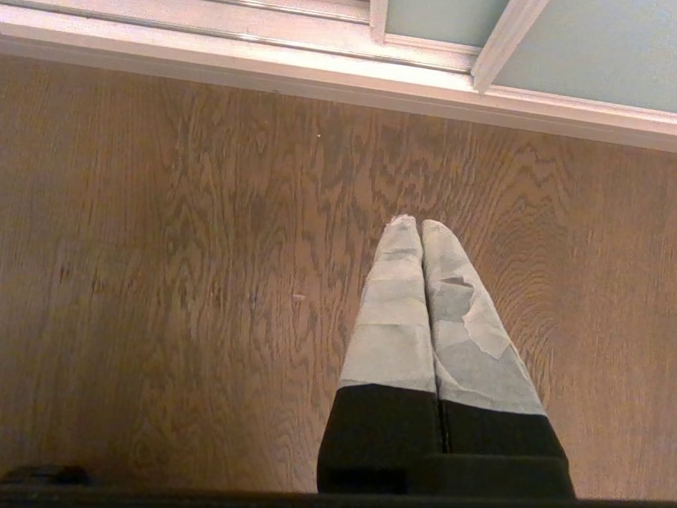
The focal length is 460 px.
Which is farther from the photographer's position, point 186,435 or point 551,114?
point 186,435

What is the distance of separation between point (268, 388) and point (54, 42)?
1.525ft

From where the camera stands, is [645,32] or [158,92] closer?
[645,32]

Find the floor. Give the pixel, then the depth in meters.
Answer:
(129, 283), 0.583 meters

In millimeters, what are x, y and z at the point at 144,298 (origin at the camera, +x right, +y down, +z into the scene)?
(-234, 54, 582)

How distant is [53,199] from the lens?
58.9 cm

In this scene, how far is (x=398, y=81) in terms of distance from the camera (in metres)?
0.518

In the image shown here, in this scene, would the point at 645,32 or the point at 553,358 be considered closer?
the point at 645,32

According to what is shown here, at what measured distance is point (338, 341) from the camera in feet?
1.878

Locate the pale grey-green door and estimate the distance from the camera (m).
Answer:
(666, 54), 0.384 m

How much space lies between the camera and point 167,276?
22.92 inches

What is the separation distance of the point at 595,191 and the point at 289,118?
1.323ft

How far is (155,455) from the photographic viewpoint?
0.573m

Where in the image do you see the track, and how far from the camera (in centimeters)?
(200, 26), 52.5 centimeters

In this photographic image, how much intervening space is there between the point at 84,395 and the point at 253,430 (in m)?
0.206

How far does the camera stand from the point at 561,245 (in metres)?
0.572

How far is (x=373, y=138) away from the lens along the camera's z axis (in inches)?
22.94

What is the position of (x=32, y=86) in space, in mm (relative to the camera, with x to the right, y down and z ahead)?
(-373, -205, 595)

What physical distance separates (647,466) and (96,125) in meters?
0.816

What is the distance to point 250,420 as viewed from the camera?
0.572 metres
